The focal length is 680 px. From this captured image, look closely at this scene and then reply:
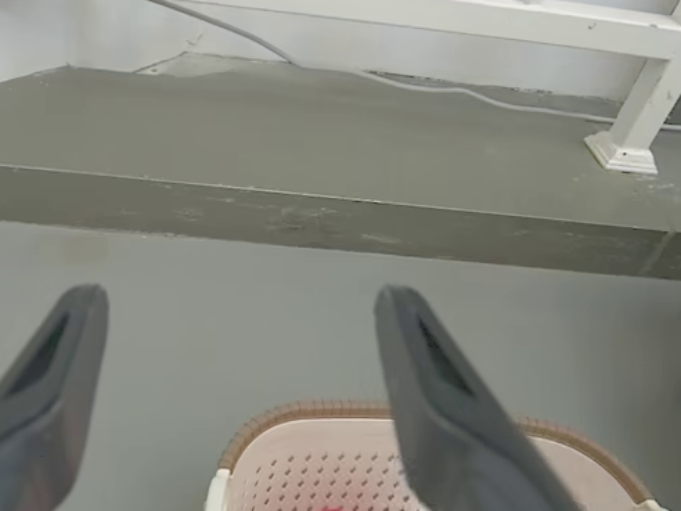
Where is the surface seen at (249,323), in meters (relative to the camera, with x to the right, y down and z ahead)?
(-0.093, 0.069, 0.689)

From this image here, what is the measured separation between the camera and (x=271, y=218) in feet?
2.510

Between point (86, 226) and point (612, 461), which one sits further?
point (86, 226)

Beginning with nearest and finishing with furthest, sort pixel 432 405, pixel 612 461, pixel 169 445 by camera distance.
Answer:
1. pixel 432 405
2. pixel 612 461
3. pixel 169 445

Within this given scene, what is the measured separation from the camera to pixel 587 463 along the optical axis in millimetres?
488

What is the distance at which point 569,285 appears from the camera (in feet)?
2.789

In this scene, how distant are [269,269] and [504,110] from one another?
45.5 cm

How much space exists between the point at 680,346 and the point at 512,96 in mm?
430

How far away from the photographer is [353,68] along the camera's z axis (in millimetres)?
1023

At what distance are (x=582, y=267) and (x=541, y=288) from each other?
69mm

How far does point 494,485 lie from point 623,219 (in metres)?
0.838

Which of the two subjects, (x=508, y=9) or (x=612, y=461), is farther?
(x=508, y=9)

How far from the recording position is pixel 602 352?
2.539 ft

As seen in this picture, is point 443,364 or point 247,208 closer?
point 443,364

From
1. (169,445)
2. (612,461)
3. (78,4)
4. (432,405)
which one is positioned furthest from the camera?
(78,4)

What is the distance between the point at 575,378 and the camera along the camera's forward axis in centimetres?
73.5

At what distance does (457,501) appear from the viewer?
0.257 feet

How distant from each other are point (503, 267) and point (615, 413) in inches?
8.40

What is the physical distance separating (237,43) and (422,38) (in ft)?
0.887

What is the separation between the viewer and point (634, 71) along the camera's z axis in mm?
1088

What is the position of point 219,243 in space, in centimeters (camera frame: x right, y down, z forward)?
(-13.9, -1.5, 77.1)

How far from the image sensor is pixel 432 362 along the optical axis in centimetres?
9.0

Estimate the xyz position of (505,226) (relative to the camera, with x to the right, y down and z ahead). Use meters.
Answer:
(0.185, -0.033, 0.816)
